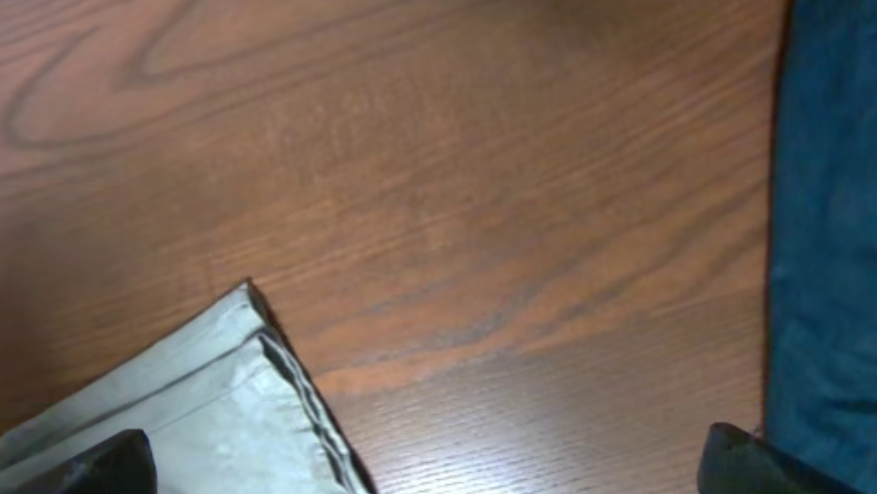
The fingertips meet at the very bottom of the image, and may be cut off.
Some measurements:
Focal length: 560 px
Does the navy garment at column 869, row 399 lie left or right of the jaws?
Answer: Right.
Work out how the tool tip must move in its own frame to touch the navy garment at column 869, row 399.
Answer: Right by 21.2 cm / down by 9.4 cm / forward by 14.2 cm.
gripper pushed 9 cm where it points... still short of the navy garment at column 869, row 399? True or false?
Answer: True.
